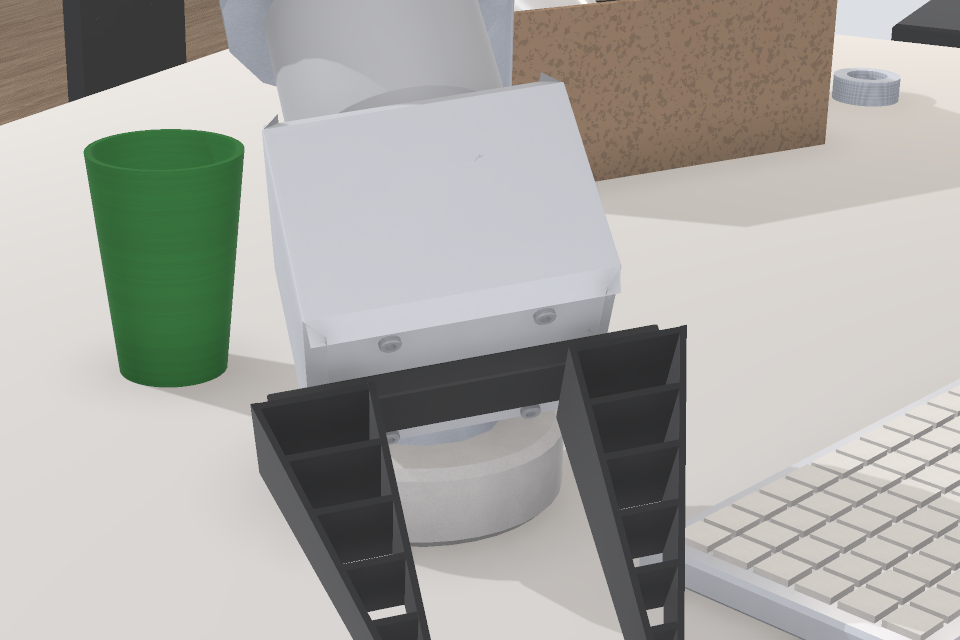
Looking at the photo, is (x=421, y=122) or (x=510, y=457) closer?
(x=421, y=122)

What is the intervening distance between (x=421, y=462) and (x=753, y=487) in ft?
0.469

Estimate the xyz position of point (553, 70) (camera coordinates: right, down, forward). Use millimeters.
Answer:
(48, -162, 1207)

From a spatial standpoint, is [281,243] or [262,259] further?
[262,259]

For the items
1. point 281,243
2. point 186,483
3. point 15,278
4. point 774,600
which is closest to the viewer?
point 281,243

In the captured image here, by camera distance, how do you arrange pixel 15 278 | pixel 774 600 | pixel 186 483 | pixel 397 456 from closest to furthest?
pixel 774 600 → pixel 397 456 → pixel 186 483 → pixel 15 278

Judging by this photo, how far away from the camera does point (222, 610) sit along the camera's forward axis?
0.706m

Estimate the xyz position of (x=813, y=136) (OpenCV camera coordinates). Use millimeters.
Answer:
(241, -133, 1347)

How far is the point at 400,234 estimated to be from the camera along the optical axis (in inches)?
15.80

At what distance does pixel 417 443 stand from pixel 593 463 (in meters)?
0.370

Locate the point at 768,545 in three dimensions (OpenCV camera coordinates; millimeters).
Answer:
(113, 88, 729)

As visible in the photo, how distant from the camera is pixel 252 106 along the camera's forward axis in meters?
1.428

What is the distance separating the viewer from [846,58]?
162.5 centimetres

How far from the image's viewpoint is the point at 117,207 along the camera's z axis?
2.856 ft

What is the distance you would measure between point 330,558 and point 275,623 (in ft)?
1.069

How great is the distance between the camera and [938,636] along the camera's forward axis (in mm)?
670

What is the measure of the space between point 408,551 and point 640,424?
0.209 feet

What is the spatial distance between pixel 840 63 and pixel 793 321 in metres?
0.651

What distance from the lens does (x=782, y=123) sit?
132.7 centimetres

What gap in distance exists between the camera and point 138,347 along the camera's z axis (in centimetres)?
90.1

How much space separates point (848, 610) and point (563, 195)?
0.329m

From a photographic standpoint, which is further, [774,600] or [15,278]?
[15,278]

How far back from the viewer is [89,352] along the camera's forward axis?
3.113 ft
